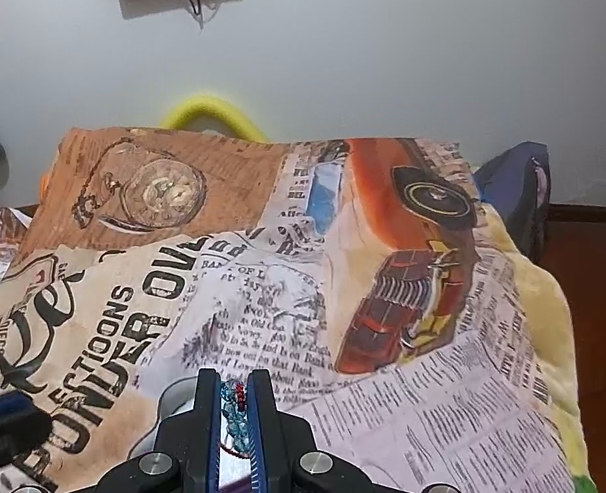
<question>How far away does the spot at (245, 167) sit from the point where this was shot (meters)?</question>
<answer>0.73 metres.</answer>
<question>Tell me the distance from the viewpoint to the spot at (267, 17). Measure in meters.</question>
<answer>1.18 metres.</answer>
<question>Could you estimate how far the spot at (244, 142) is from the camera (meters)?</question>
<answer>0.87 metres.</answer>
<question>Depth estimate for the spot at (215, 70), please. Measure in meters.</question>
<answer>1.27 metres.</answer>
